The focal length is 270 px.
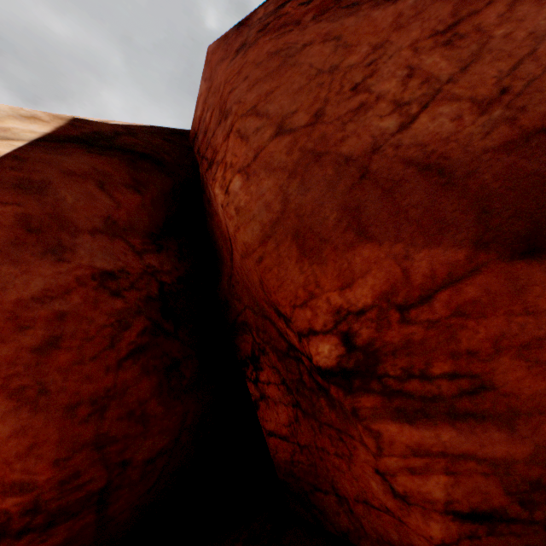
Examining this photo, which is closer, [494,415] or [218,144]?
[494,415]

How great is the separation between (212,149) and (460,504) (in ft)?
20.8

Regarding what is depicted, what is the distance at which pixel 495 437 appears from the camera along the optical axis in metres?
2.87

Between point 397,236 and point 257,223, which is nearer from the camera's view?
point 397,236

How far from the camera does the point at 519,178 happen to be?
8.89 ft

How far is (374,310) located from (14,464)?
498 centimetres

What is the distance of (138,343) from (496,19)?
673 cm

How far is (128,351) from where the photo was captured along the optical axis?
4.57 meters

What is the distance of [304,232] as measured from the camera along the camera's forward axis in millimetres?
3744

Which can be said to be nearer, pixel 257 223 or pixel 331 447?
pixel 257 223

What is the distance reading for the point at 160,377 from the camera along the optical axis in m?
5.00

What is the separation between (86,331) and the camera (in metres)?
4.10

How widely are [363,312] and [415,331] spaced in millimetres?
586

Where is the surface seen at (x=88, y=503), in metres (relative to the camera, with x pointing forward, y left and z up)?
(4.16, 2.81, -3.52)

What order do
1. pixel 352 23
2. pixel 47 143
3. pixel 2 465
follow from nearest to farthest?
pixel 2 465
pixel 352 23
pixel 47 143

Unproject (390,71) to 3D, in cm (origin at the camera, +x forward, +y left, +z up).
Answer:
(386, -166, 285)

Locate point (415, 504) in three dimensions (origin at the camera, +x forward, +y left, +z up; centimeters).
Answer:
(324, -169, -275)

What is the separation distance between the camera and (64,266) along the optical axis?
4.01m

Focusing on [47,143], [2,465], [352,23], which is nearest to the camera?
[2,465]

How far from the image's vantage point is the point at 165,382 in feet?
16.6

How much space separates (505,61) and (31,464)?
7.55m

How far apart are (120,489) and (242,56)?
8043 mm

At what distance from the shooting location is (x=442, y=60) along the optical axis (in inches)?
137
